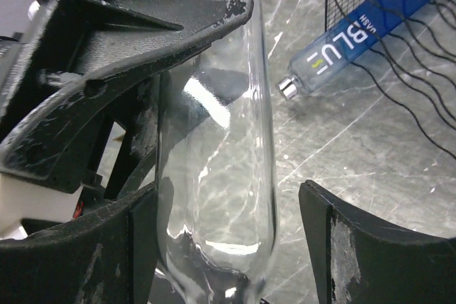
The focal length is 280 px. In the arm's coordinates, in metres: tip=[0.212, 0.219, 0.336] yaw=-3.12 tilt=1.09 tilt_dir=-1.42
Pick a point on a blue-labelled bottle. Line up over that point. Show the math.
Blue-labelled bottle: at (346, 45)
Spot straight below the gripper: (291, 201)
Offset right in the picture: about 0.096 m
Offset up in the picture: about 0.225 m
Picture right, in the arm's axes = (cos(yaw), sin(yaw)) = (cos(-3.12), sin(-3.12)) = (-1.000, -0.022)
Picture up, in the arm's axes = (-sin(yaw), cos(yaw)) = (0.022, -1.000)
Move = offset right * picture right + offset up * picture up = 0.096 * (-1.000, -0.022) + 0.225 * (0.022, -1.000) = (-0.091, -0.227) m
Target = tip + move = (0.212, 0.219) + (-0.091, -0.227) = (0.121, -0.008) m
Distance to move = sqrt((-0.091)^2 + (-0.227)^2) = 0.245 m
Already lined up (within 0.02 m)? 0.245 >= 0.02, so no
